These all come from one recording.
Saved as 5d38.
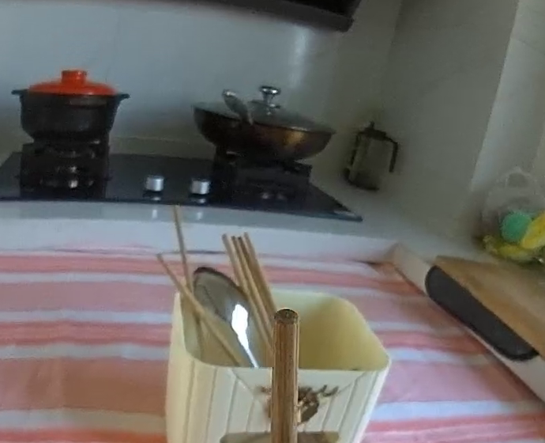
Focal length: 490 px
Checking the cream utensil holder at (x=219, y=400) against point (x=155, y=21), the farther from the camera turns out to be point (x=155, y=21).
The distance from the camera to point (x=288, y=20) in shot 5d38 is 1313 mm.
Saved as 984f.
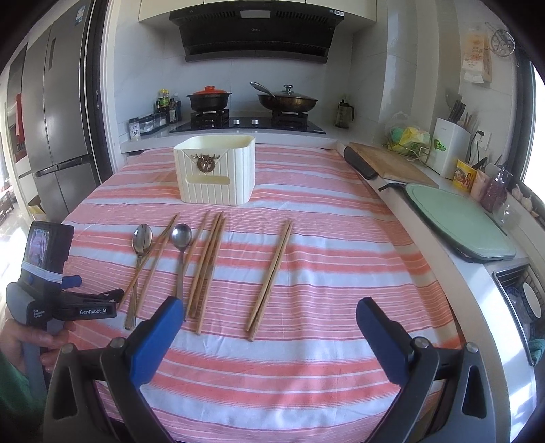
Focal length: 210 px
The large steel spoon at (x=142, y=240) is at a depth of 313 mm.
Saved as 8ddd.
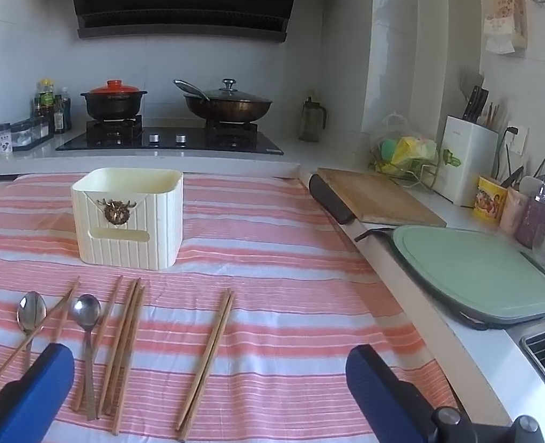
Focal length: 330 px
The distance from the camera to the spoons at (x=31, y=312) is 316 mm.
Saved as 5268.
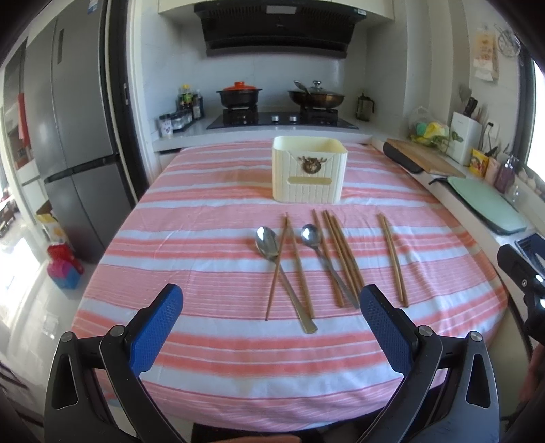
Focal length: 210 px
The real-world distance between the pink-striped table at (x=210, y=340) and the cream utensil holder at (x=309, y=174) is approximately 361 mm.
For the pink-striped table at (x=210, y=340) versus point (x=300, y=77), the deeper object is point (x=300, y=77).
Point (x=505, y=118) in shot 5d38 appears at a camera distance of 1038 mm.
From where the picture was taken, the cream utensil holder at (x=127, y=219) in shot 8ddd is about 437 mm away.
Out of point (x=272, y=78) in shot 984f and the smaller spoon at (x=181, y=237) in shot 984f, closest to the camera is the smaller spoon at (x=181, y=237) in shot 984f.
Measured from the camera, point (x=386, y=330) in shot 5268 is 75 mm away.
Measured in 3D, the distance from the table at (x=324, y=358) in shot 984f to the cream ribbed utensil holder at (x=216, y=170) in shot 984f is 362 mm.
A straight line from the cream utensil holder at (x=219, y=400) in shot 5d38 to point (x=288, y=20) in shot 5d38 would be 1220 mm long.
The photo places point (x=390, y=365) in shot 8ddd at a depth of 363 mm.
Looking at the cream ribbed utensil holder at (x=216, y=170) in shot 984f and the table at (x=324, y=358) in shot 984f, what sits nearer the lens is the table.
